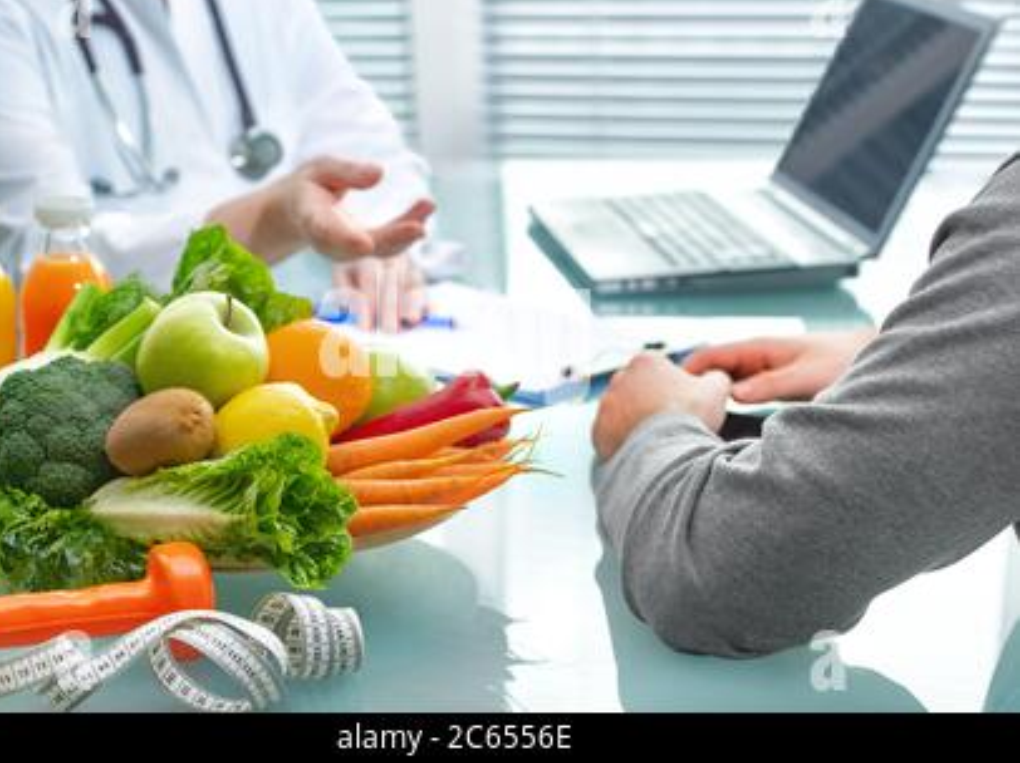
The depth of the green leafy vegetable seen at 242,510 is 1.77 meters.
Of the carrot seen at 415,440 and the clipboard with paper, the camera is farther from the clipboard with paper.
Going straight from the carrot seen at 415,440 to the green leafy vegetable seen at 242,510 covers 0.16 meters.
Based on the photo, the length of the clipboard with paper is estimated at 0.34 meters.
